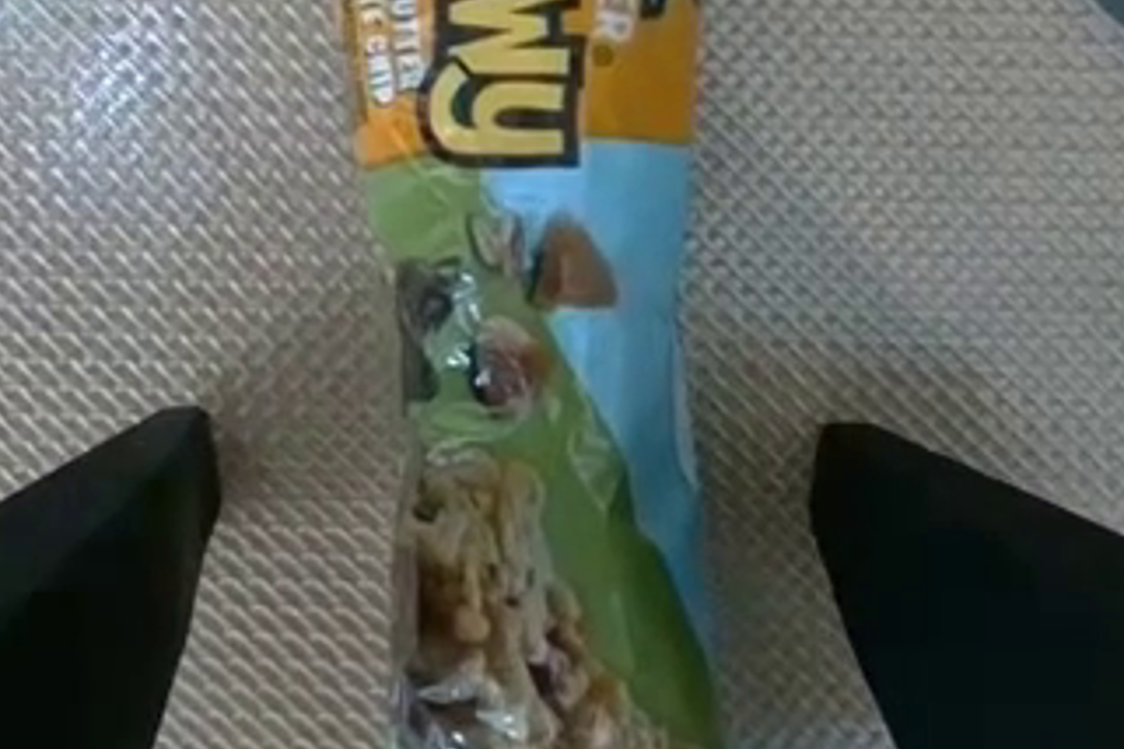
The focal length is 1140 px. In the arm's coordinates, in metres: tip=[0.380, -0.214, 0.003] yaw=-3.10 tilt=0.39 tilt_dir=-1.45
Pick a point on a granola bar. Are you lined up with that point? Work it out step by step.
Granola bar: at (526, 271)
Going straight down, the gripper lands at: (536, 477)
Gap right in the picture ≈ -0.001 m
Gap up in the picture ≈ 0.019 m
Picture right, in the arm's axes = (cos(yaw), sin(yaw)) = (cos(-3.10), sin(-3.10)) = (-0.999, -0.042)
Picture up, in the arm's axes = (-sin(yaw), cos(yaw)) = (0.042, -0.999)
Move = gap right × picture right + gap up × picture up = -0.001 × (-0.999, -0.042) + 0.019 × (0.042, -0.999) = (0.002, -0.019) m
Target = tip + move = (0.380, -0.214) + (0.002, -0.019) = (0.382, -0.233) m
Length of the move = √(0.002² + (-0.019)²) = 0.019 m
Lined up (within 0.02 m)? 0.019 < 0.02, so yes
